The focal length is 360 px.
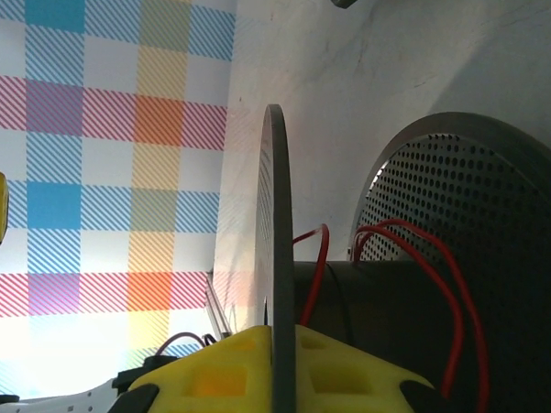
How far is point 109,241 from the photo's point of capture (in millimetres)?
701

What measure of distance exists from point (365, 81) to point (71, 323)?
0.732 meters

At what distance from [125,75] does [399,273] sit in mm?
655

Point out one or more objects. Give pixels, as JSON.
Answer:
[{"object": "cables", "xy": [454, 309]}]

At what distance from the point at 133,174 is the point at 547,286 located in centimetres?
69.0

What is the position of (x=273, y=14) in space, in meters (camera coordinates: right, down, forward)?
(-0.002, -0.232, 0.434)

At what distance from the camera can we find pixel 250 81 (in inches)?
20.46

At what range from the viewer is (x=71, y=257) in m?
0.684

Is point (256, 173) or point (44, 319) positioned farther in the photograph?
point (44, 319)

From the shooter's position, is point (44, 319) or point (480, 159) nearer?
point (480, 159)

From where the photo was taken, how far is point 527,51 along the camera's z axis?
13.9 centimetres

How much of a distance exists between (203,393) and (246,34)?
57.4 cm

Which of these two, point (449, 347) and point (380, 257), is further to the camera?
point (380, 257)

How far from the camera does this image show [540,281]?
0.106 m

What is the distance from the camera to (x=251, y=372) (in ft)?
0.223

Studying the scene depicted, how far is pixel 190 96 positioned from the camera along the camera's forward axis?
696mm

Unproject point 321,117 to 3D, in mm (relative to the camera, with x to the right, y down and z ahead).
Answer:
(39, -75, 303)

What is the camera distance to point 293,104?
1.188ft
